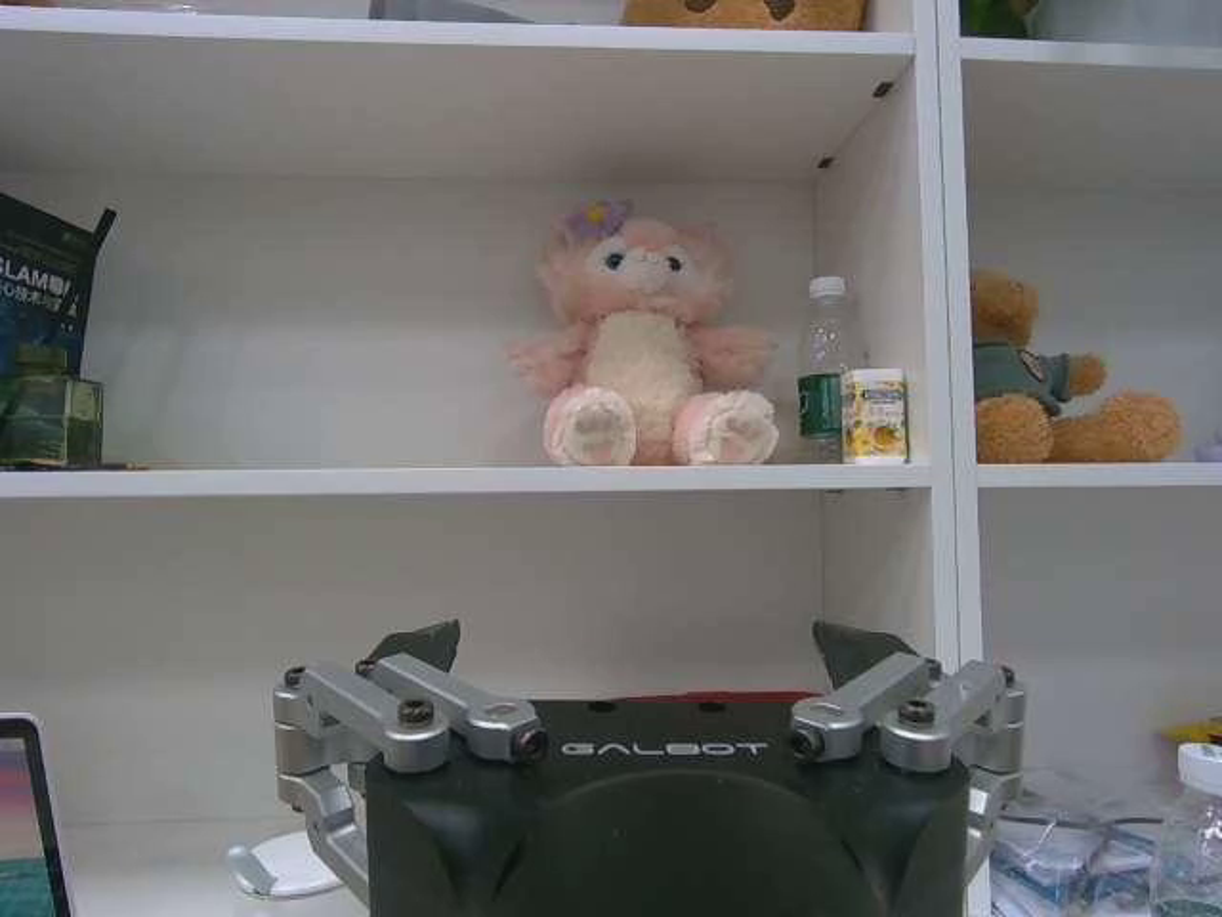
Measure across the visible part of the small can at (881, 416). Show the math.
True size ≈ 4.9 cm
Opposite edges: (842, 416), (905, 416)
Size in pixels = 905 − 842 = 63 px
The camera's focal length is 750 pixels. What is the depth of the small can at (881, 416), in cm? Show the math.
Depth = focal length × true size / size in pixels = 750 × 4.9 / 63 = 58.3 cm
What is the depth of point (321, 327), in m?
0.786
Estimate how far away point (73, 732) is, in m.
0.749
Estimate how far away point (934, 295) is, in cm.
58.3
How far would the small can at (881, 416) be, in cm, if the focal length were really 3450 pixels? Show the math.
Depth = focal length × true size / size in pixels = 3450 × 4.9 / 63 = 268.3 cm
